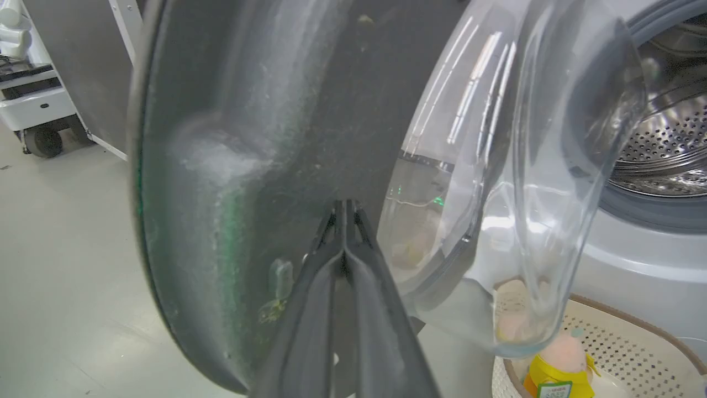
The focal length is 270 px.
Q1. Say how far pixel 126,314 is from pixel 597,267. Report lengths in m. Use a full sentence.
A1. Pixel 126,314 and pixel 597,267 are 1.041 meters apart.

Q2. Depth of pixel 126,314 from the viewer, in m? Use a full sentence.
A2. Looking through the camera, pixel 126,314 is about 0.663 meters away.

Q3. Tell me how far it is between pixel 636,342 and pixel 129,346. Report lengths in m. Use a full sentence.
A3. A straight line from pixel 636,342 to pixel 129,346 would be 1.039 meters long.

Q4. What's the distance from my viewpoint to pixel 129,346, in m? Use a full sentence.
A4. The z-distance from the camera to pixel 129,346 is 0.597 meters.

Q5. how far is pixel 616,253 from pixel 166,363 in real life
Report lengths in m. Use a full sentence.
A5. The distance separating pixel 166,363 and pixel 616,253 is roughly 0.905 meters.

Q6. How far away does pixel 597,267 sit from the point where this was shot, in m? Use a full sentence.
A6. From where the picture was taken, pixel 597,267 is about 0.455 meters away.

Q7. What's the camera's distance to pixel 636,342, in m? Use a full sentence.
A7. Relative to the camera, pixel 636,342 sits at a depth of 0.449 meters.

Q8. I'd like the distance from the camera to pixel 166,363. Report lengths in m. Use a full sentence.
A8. The distance between the lens and pixel 166,363 is 0.568 meters.

